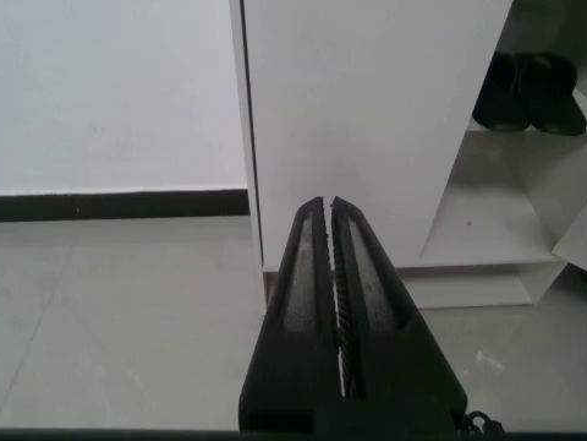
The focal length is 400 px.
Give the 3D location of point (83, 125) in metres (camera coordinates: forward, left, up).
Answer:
(0.595, 0.314, 0.142)

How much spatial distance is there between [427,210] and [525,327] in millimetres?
321

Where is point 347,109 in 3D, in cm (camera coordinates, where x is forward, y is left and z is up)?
(35.9, -4.8, 9.9)

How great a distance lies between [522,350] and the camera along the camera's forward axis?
0.60 m

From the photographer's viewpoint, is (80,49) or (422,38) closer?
(422,38)

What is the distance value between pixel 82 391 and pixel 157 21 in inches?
19.40

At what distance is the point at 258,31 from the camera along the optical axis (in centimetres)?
30.7

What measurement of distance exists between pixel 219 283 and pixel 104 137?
0.932ft

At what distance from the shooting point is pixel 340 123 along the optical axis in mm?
369

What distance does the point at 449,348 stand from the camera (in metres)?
0.59

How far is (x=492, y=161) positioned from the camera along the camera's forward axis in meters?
0.66

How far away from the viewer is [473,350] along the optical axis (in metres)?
0.59

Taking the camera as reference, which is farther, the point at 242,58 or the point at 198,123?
the point at 198,123

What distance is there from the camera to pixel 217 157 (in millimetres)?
644

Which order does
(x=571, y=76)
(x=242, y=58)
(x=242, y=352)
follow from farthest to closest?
(x=242, y=352), (x=571, y=76), (x=242, y=58)

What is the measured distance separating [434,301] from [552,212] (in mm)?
210

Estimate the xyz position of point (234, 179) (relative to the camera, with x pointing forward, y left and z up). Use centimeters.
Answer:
(67.5, 10.2, 7.0)

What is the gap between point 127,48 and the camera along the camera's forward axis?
20.72 inches

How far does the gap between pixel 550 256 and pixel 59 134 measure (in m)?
0.73

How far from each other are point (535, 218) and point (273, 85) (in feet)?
1.51

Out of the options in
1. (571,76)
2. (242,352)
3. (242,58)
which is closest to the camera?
(242,58)

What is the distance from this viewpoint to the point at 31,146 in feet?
2.01
